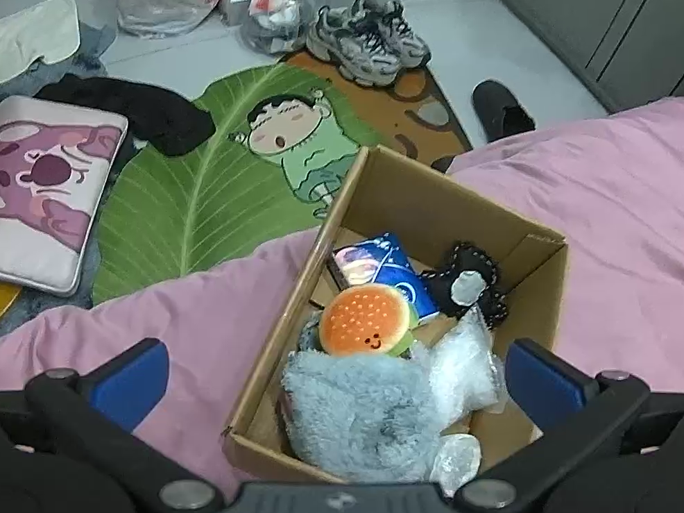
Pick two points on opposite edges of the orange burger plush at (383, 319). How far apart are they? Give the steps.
Physical span ~ 5.6 cm
Edges: (320, 319), (418, 319)
Apparent span = 418 - 320 = 98 px
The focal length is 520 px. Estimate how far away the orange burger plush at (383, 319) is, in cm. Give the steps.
Distance from the camera = focal length * physical span / apparent span = 520 * 5.6 / 98 = 29.7 cm
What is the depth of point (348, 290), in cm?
30.0
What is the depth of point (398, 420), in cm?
24.6
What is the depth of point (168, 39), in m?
1.105
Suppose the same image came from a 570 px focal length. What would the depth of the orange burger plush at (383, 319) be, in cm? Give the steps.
Distance from the camera = focal length * physical span / apparent span = 570 * 5.6 / 98 = 32.6 cm
